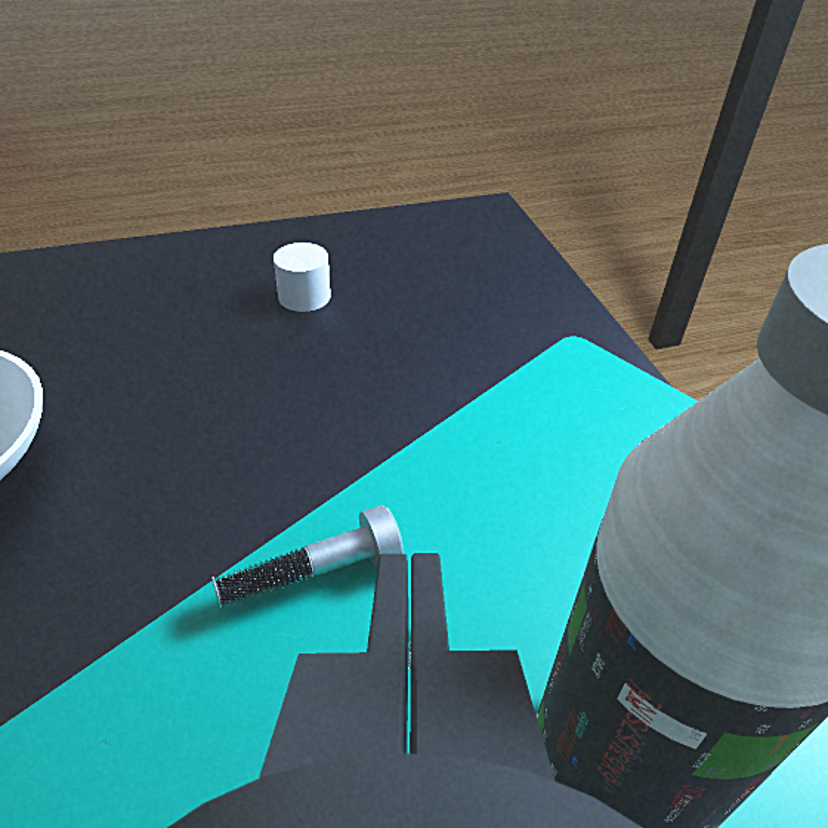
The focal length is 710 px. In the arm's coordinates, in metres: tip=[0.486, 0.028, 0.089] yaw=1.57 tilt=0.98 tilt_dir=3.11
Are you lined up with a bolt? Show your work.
Bolt: at (317, 558)
Going straight down, the gripper lands at: (403, 739)
Error right in the picture ≈ -0.031 m
Error up in the picture ≈ 0.058 m
Picture right, in the arm's axes = (cos(yaw), sin(yaw)) = (cos(1.57), sin(1.57)) = (0.001, 1.000)
Picture up, in the arm's axes = (-sin(yaw), cos(yaw)) = (-1.000, 0.001)
Move = error right × picture right + error up × picture up = -0.031 × (0.001, 1.000) + 0.058 × (-1.000, 0.001) = (-0.058, -0.031) m
Goal = tip + move = (0.486, 0.028) + (-0.058, -0.031) = (0.428, -0.003) m
Length of the move = √((-0.058)² + (-0.031)²) = 0.066 m
Lined up (within 0.02 m)? 0.066 ≥ 0.02, so no
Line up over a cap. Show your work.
Cap: at (302, 277)
Going straight down, the gripper lands at: (403, 739)
Error right in the picture ≈ -0.053 m
Error up in the picture ≈ 0.231 m
Picture right, in the arm's axes = (cos(yaw), sin(yaw)) = (cos(1.57), sin(1.57)) = (0.001, 1.000)
Picture up, in the arm's axes = (-sin(yaw), cos(yaw)) = (-1.000, 0.001)
Move = error right × picture right + error up × picture up = -0.053 × (0.001, 1.000) + 0.231 × (-1.000, 0.001) = (-0.231, -0.053) m
Goal = tip + move = (0.486, 0.028) + (-0.231, -0.053) = (0.255, -0.025) m
Length of the move = √((-0.231)² + (-0.053)²) = 0.237 m
Lined up before moving (within 0.02 m)? 0.237 ≥ 0.02, so no
